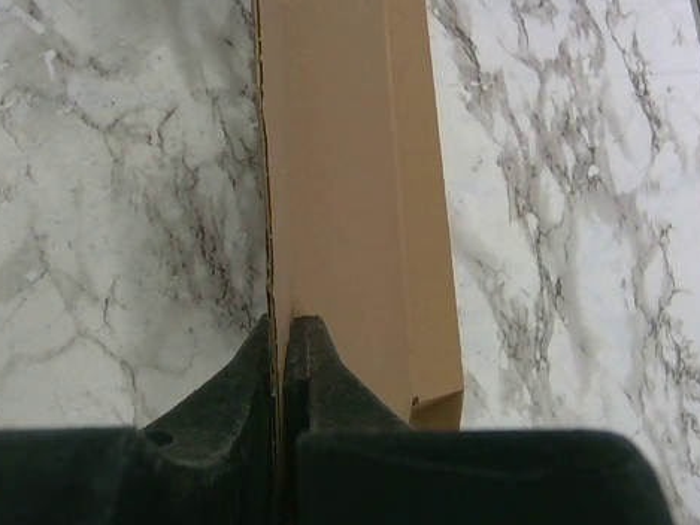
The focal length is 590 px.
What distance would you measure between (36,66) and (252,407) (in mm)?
334

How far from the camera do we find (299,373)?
10.1 centimetres

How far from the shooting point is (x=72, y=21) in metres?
0.347

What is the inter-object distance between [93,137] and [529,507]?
363 mm

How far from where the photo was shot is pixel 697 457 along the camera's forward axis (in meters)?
0.471

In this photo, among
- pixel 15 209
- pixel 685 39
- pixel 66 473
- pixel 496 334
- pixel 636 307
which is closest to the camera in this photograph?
pixel 66 473

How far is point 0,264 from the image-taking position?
0.319 m

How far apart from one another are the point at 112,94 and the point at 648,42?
434mm

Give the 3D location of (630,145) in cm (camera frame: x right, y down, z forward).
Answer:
(22.6, -9.5, 48.4)

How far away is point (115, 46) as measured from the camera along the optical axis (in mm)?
354

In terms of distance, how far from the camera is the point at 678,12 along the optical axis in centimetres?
52.0

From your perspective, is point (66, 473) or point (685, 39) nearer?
point (66, 473)

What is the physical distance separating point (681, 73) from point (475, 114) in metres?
0.212

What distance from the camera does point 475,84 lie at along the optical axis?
44.0 cm

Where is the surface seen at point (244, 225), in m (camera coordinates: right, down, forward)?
(-0.067, -0.023, 0.370)

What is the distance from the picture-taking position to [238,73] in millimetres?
379

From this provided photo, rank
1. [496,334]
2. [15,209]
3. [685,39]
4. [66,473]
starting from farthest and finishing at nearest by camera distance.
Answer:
[685,39] > [496,334] > [15,209] > [66,473]

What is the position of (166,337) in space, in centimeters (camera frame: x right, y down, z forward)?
(-11.0, 4.5, 34.6)

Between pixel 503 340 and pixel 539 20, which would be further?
pixel 539 20

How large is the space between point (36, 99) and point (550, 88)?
367 millimetres

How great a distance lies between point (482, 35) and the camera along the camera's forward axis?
44.7 cm

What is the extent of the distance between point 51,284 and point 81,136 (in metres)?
0.090

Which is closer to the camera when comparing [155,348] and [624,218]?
[155,348]
